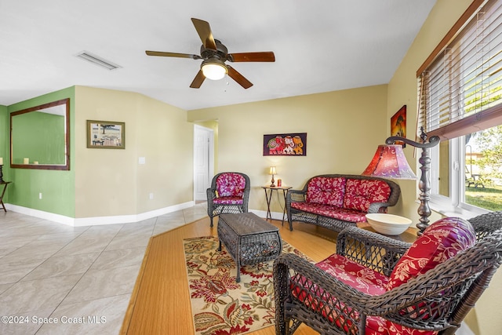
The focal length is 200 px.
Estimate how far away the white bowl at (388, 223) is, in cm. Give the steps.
Endpoints: (365, 218), (411, 223)
Actual size ≈ 34.3 cm
Apparent size = sqrt((411 - 365)^2 + (223 - 218)^2) = 46 px
Distance from the camera = focal length * actual size / apparent size = 200 * 34.3 / 46 = 149.1 cm
